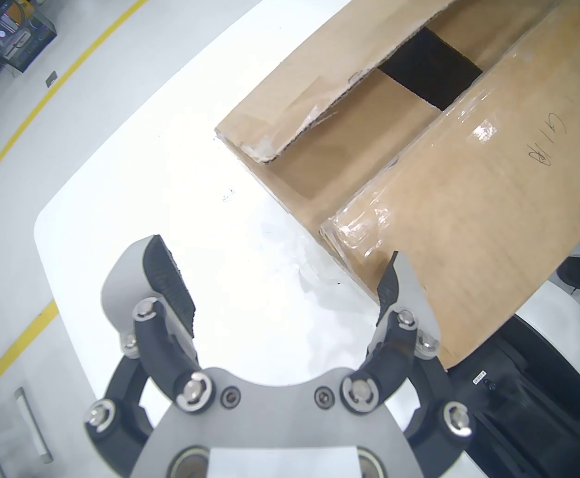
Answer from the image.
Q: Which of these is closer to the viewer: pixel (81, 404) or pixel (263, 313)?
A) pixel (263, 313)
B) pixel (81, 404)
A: A
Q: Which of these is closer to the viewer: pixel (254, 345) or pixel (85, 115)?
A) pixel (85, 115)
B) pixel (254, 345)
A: B
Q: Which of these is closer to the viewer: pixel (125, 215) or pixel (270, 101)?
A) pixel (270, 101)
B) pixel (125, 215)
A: A
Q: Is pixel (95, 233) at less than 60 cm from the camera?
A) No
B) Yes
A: B
